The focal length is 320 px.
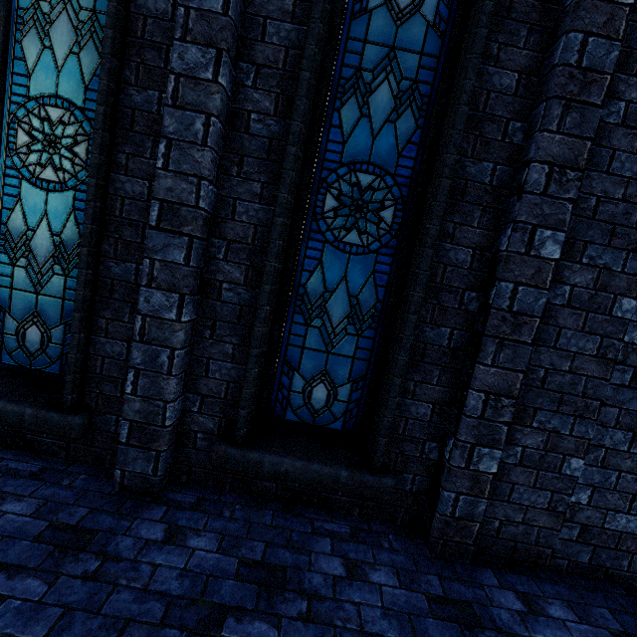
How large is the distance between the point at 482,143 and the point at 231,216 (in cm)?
232

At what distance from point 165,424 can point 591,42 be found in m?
4.66

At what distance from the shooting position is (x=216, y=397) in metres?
3.11

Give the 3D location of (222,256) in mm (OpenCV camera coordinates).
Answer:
(-887, -574, 2941)

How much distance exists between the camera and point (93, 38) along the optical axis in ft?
9.67

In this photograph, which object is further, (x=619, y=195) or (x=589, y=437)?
(x=589, y=437)

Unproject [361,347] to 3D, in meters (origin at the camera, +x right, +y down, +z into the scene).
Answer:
(0.44, 0.30, 3.27)

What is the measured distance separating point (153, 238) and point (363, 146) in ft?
6.84

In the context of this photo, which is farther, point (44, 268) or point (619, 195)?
point (44, 268)

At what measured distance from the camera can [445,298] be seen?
297 cm

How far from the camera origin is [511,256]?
2650 mm

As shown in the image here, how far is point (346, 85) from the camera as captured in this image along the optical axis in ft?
9.76

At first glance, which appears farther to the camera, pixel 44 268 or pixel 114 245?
pixel 44 268

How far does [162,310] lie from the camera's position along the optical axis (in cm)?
273

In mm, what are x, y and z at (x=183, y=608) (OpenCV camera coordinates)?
(-882, 1898, 2084)

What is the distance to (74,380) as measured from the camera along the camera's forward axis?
9.84ft

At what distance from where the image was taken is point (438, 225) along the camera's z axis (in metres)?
2.77

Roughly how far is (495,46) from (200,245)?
3.03 meters

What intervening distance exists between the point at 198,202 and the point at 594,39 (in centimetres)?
333

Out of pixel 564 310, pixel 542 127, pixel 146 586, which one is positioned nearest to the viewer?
pixel 146 586

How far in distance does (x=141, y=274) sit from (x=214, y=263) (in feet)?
1.99

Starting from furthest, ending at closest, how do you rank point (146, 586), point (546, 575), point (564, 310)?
point (546, 575), point (564, 310), point (146, 586)

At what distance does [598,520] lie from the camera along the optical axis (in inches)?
118
